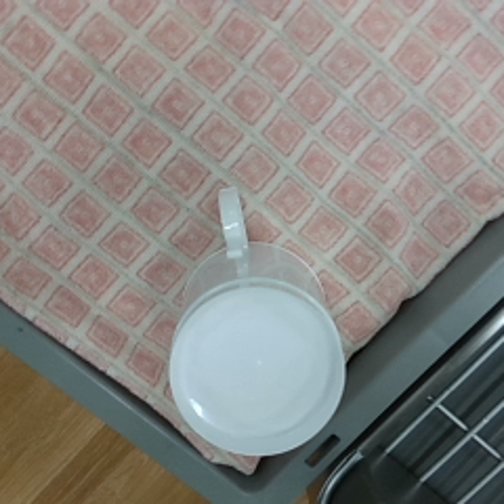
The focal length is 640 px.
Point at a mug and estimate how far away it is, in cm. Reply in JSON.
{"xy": [257, 364], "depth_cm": 24.4}
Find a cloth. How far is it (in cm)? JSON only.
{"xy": [97, 148], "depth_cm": 29.6}
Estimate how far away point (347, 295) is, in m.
0.310
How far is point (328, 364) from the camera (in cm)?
24.3
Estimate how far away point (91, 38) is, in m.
0.288
